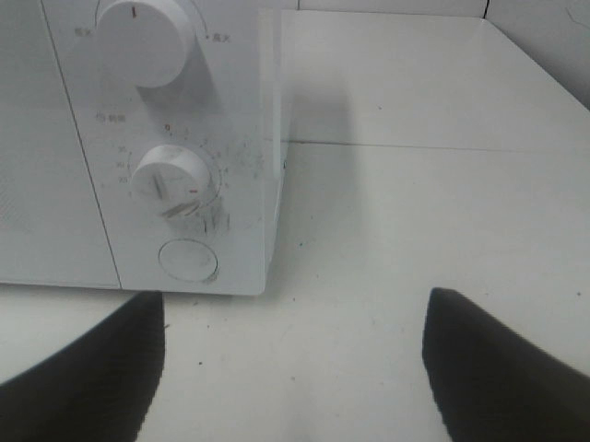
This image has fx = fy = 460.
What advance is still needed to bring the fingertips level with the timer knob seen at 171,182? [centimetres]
~11.9 cm

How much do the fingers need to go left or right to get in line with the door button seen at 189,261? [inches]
Left: 2.4 in

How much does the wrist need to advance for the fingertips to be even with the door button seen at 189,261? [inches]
~5.9 in

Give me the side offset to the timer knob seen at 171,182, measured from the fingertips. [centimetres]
Left: 6.0 cm

